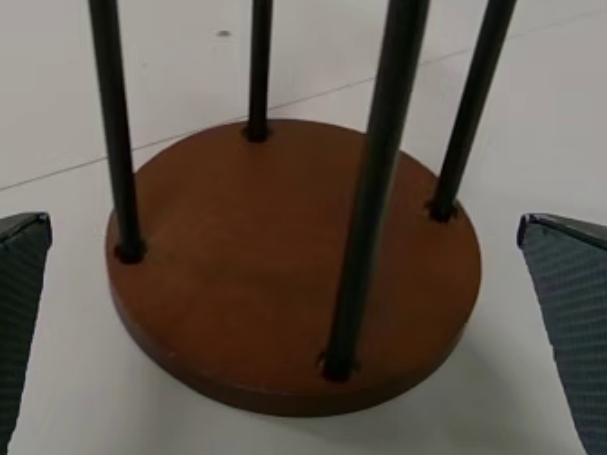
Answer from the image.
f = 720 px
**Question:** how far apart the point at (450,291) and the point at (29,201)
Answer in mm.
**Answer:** approx 136mm

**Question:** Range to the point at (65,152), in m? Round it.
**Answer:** It's about 0.25m away.

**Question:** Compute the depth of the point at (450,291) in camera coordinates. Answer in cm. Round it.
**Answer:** Approximately 20cm.

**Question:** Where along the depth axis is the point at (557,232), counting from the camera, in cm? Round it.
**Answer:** 10cm, roughly.

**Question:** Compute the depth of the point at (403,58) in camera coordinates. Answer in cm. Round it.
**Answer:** Its depth is about 11cm.

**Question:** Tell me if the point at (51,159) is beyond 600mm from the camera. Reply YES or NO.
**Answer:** NO

